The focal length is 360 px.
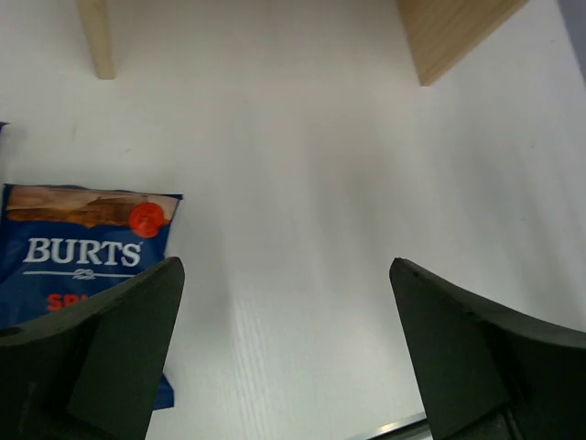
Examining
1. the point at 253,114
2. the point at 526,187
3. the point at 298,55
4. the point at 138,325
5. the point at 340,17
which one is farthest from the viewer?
the point at 526,187

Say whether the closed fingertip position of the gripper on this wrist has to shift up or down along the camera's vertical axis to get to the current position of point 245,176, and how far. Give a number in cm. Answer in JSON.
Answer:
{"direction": "up", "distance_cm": 6.7}

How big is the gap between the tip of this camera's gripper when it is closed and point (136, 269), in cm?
18.4

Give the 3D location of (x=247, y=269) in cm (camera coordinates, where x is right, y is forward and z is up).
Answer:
(-4.5, 34.2, -4.5)

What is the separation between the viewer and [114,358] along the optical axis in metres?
0.092

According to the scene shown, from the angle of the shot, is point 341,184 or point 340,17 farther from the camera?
point 340,17

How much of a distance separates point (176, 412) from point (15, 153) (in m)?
0.257

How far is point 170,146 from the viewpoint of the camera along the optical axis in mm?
345

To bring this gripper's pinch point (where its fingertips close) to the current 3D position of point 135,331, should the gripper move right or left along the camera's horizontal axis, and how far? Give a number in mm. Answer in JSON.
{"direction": "left", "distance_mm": 45}

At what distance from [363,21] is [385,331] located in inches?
15.48

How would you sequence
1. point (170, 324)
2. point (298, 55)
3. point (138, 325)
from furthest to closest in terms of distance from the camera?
point (298, 55) → point (170, 324) → point (138, 325)

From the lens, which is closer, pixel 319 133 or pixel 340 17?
pixel 319 133

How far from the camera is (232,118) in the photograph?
374 millimetres

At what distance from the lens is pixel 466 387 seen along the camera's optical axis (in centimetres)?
8.9

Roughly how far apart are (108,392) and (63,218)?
0.227m

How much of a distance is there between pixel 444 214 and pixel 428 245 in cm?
5.0

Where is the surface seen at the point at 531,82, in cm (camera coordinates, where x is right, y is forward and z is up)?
(37.9, 56.3, 22.5)

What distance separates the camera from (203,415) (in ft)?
0.985

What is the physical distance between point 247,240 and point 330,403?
0.175 m

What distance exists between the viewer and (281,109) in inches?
15.60

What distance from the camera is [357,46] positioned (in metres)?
0.456

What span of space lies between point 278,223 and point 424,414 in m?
0.250

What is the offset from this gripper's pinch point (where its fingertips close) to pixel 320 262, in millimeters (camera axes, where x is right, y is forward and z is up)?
(29, 220, -21)

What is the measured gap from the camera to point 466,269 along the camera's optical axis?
1.411ft

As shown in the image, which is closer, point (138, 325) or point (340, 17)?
point (138, 325)

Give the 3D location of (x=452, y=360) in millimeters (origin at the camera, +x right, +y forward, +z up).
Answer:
(43, 96, -37)

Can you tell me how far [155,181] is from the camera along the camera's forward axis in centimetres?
33.3
